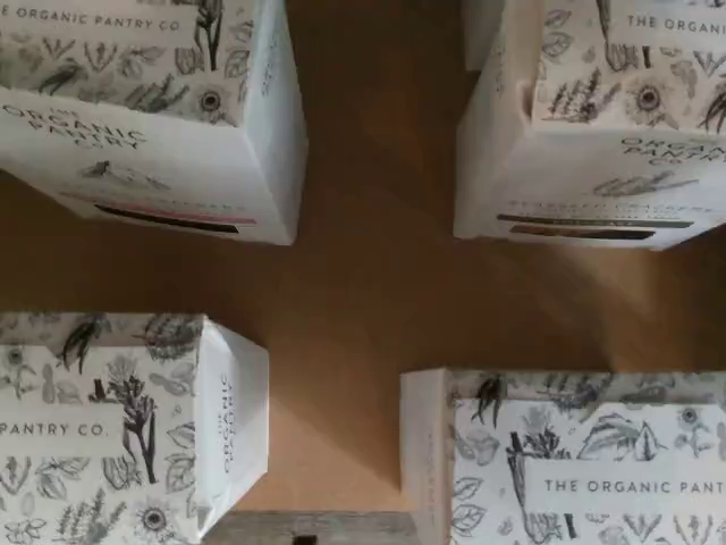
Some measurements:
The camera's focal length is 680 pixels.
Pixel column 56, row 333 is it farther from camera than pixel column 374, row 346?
no
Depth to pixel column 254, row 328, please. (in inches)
Depth: 14.8 inches.
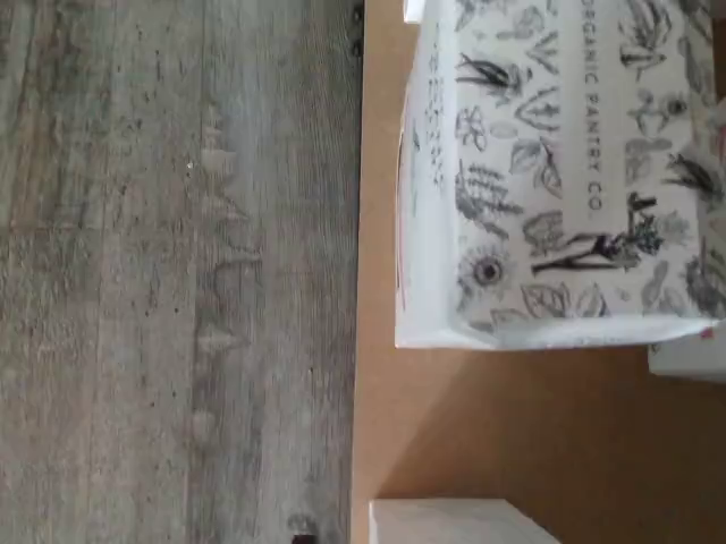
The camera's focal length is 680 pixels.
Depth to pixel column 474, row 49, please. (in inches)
Depth: 6.6 inches.
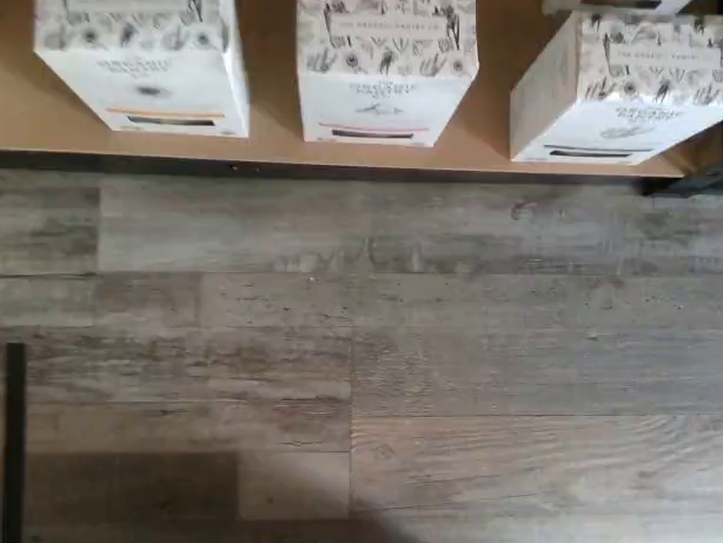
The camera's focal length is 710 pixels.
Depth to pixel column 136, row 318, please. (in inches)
Depth: 27.4 inches.
